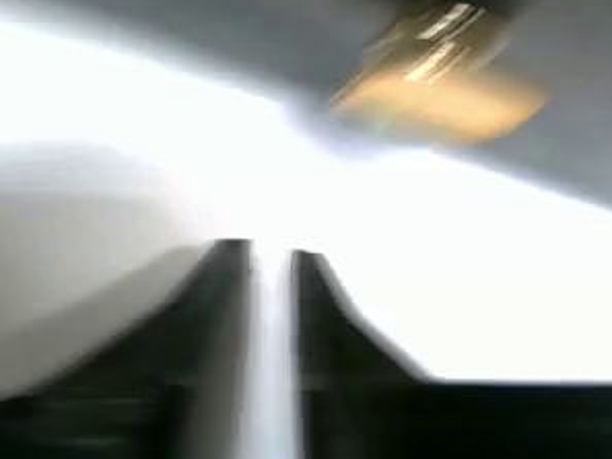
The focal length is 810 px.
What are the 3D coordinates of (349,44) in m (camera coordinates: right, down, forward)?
(0.009, -0.038, 0.165)

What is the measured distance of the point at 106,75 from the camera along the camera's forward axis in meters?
0.159

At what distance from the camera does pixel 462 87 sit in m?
0.159

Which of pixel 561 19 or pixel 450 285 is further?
pixel 450 285

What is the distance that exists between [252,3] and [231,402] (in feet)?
0.254

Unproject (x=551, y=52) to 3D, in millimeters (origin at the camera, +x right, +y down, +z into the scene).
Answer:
(50, -36, 164)

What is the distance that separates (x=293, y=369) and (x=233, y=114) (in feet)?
0.187

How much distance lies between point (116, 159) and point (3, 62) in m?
0.028

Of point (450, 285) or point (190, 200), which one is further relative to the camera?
point (450, 285)

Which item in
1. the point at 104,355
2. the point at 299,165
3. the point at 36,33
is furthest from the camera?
the point at 299,165

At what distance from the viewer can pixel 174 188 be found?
165 millimetres

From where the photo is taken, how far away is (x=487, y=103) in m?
0.166

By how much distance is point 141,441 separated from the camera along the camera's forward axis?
8.2cm

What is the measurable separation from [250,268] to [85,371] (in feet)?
0.280

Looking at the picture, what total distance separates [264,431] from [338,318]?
68 millimetres

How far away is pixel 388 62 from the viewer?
6.00 inches

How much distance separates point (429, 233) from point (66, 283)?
3.93 inches

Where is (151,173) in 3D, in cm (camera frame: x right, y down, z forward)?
(-3.1, -1.1, 16.2)

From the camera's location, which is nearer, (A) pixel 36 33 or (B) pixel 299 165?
(A) pixel 36 33

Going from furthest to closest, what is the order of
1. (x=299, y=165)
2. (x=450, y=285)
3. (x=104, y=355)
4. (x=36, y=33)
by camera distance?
(x=450, y=285) > (x=299, y=165) > (x=36, y=33) > (x=104, y=355)

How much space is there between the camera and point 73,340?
0.482 feet

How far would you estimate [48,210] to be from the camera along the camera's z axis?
0.483 ft

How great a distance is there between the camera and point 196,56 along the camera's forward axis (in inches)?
6.82
